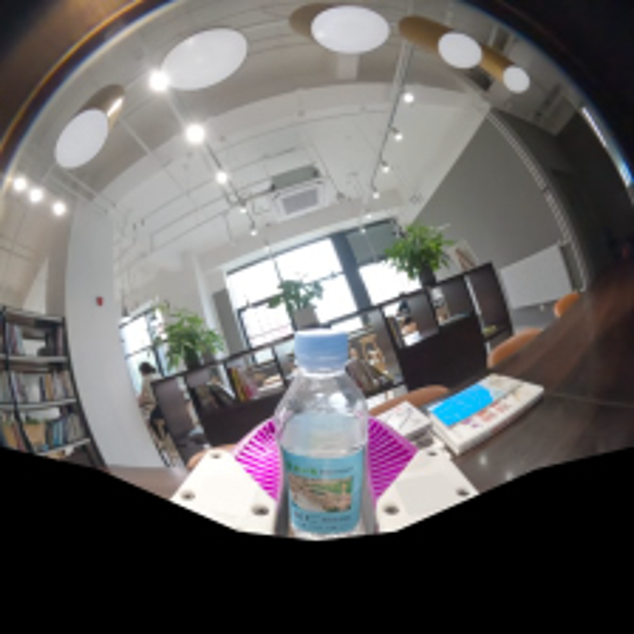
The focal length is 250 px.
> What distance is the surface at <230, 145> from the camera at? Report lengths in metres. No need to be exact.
2.82 m
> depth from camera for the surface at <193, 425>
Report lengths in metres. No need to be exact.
1.99 m
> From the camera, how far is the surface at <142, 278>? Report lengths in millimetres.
5521 mm
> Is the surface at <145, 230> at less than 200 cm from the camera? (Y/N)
N
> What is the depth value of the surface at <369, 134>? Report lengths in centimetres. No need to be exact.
342 cm
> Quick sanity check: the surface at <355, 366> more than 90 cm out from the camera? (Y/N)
Y
